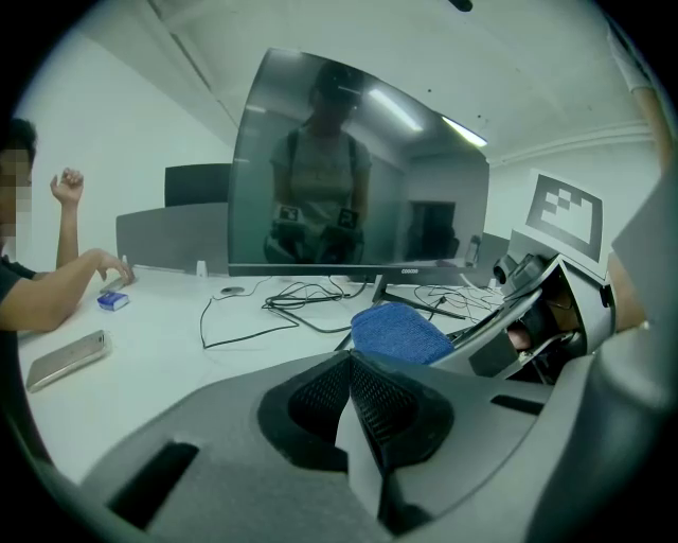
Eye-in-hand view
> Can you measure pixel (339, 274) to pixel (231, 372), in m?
0.201 meters.
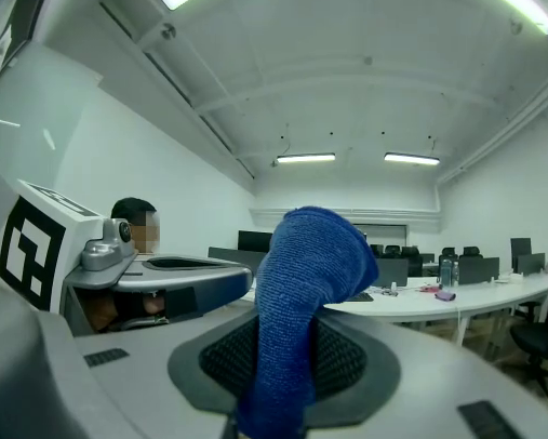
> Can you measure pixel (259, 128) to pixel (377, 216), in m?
3.482 meters.
